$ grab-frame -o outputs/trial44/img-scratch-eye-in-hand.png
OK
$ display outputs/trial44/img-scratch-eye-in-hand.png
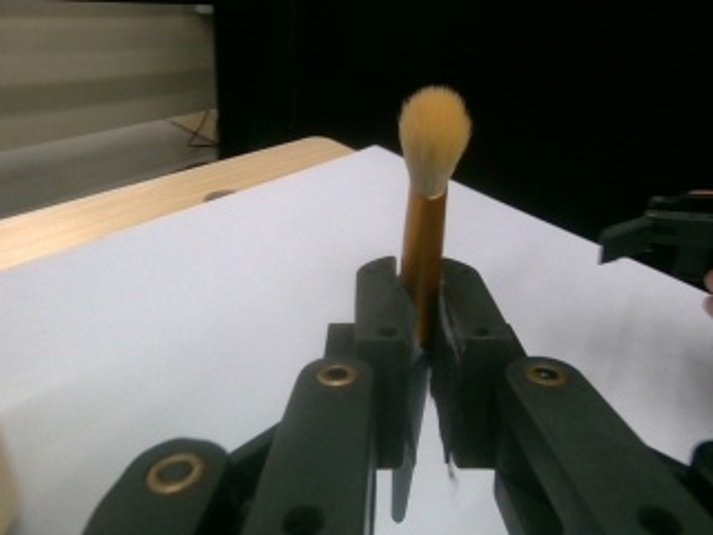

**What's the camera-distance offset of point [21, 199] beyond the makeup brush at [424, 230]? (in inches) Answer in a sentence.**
From the viewpoint, point [21, 199] is farther than the makeup brush at [424, 230] by approximately 56.8 in.

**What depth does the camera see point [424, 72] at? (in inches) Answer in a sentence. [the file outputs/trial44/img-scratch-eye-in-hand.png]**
Measured from the camera, point [424, 72] is 47.5 in away.

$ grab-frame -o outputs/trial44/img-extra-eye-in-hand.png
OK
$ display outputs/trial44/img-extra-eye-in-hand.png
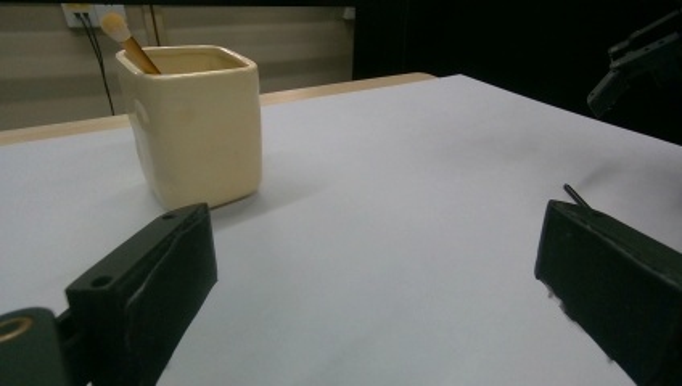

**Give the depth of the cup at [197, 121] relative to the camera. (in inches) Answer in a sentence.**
The camera sees the cup at [197, 121] at a depth of 9.3 in.

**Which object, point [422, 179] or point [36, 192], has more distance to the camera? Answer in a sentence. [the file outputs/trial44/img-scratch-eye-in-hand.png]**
Ranking point [422, 179] and point [36, 192] by depth, the farther comes out as point [36, 192].

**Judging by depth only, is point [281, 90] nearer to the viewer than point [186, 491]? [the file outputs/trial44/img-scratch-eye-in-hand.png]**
No.

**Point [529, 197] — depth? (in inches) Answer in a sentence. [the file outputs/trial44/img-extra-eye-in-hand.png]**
Relative to the camera, point [529, 197] sits at a depth of 13.6 in.

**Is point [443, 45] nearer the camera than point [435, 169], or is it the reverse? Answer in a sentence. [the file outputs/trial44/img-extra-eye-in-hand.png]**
Depth-wise, of point [443, 45] and point [435, 169], the nearer is point [435, 169].

